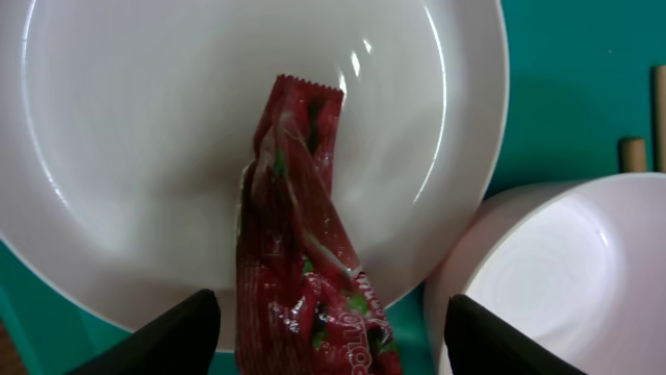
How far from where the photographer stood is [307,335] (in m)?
0.096

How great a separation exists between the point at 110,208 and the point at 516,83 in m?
0.172

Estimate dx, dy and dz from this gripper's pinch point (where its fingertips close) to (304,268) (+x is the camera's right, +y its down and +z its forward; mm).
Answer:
(-8, -11, 3)

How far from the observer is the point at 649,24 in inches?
5.52

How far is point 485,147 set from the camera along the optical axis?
12.4 cm

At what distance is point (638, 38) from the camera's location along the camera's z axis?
0.462 feet

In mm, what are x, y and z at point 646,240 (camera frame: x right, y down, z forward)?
(133, 22, 142)

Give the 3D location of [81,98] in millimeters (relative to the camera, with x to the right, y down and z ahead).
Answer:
(-94, -34, 125)

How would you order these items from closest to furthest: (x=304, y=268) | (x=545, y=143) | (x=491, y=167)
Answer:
1. (x=304, y=268)
2. (x=491, y=167)
3. (x=545, y=143)

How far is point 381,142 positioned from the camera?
0.453ft

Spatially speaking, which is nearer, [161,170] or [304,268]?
[304,268]

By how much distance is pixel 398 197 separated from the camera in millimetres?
141

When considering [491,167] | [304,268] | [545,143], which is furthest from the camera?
[545,143]

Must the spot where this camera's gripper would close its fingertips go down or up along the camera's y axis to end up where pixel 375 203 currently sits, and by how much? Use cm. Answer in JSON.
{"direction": "up", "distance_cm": 2.7}

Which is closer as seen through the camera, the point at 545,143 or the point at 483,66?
the point at 483,66

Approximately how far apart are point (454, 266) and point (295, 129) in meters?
0.072

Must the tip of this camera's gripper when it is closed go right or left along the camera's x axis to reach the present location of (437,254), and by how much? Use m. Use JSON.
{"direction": "right", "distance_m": 0.041}

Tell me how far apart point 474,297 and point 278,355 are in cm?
9.5

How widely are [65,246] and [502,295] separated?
0.186 m

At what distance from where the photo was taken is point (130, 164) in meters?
0.131

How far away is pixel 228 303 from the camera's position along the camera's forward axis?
144 millimetres

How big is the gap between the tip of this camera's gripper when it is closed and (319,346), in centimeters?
1.1

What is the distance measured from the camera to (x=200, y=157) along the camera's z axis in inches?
5.27

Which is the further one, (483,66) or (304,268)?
(483,66)

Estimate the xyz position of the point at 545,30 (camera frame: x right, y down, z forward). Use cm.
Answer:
(8.7, -6.5, 13.7)

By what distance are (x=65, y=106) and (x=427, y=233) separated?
0.146 metres

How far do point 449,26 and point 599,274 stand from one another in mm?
133
